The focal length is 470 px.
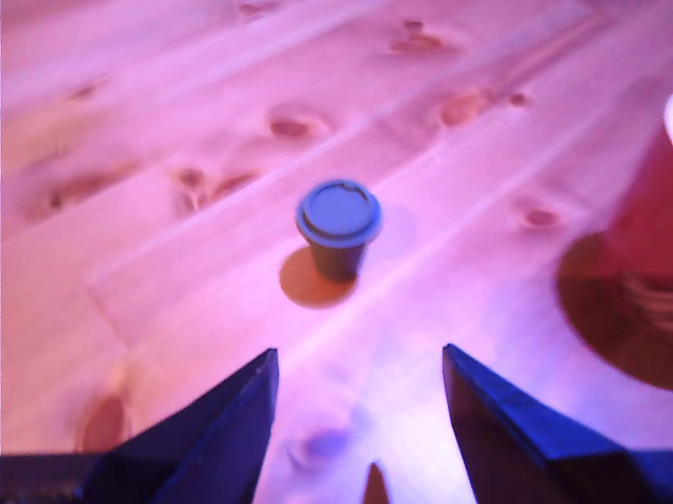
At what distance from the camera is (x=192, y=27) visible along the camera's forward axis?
35.8cm

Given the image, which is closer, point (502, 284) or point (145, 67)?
point (502, 284)

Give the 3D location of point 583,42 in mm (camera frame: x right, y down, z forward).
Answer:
(181, -160, 355)

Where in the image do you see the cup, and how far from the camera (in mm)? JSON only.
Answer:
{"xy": [647, 210], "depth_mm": 185}

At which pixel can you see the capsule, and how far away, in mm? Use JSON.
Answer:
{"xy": [337, 223], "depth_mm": 193}

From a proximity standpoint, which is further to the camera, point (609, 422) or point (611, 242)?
point (611, 242)

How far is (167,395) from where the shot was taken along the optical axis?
19.2cm

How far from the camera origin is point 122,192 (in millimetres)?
257

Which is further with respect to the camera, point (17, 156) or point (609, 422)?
point (17, 156)

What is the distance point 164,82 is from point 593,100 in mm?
283

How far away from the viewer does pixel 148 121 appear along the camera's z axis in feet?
0.96

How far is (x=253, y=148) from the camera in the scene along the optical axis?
0.28 metres

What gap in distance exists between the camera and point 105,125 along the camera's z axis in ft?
0.95

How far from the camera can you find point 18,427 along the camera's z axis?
18.3cm

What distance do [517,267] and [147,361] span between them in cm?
17.5

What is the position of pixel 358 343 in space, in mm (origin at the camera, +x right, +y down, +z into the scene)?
(8, 38, 207)

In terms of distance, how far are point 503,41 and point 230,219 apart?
0.25m

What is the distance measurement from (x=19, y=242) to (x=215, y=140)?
115mm

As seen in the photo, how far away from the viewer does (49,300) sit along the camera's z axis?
217 millimetres
